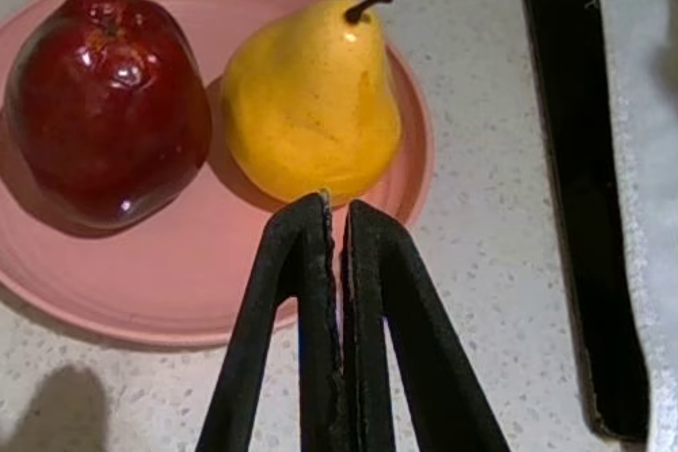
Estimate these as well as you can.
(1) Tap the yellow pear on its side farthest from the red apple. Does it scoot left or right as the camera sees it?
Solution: left
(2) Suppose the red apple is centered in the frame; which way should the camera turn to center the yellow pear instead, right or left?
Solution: right
